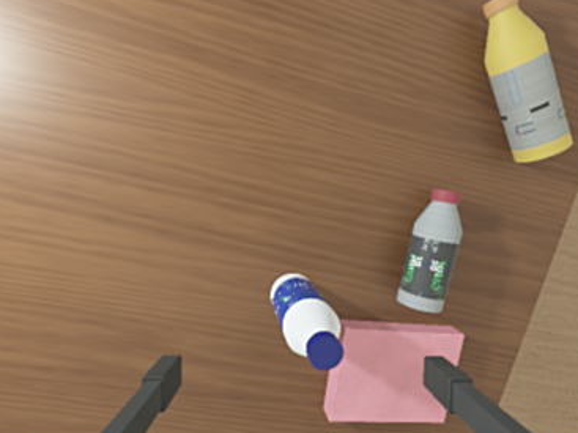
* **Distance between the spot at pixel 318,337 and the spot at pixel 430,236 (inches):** 8 inches
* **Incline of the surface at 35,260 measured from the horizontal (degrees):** 0°
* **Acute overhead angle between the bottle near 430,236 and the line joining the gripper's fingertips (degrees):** 80°
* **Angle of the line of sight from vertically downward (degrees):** 13°
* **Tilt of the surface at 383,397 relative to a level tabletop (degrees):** 0°
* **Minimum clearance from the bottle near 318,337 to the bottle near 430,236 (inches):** 4 inches
